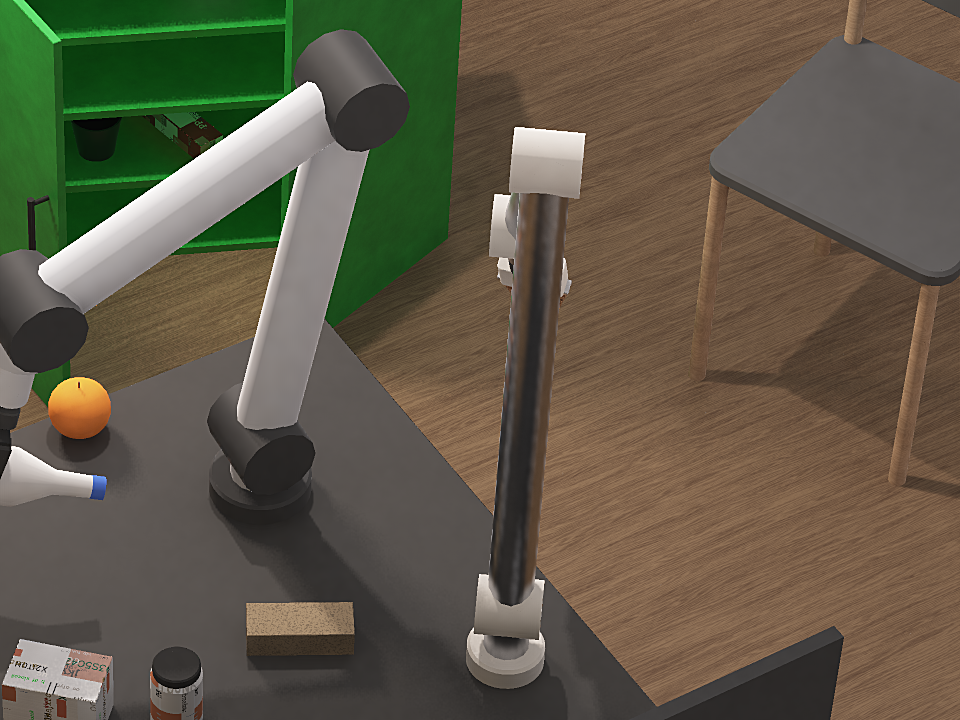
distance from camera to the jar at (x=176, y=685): 16.6 ft
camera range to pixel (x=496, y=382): 21.7 ft
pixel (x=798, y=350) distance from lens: 22.0 ft
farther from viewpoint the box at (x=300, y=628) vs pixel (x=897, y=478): pixel (x=897, y=478)
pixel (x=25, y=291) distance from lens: 16.3 ft
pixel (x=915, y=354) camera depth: 20.7 ft
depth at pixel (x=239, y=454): 17.5 ft
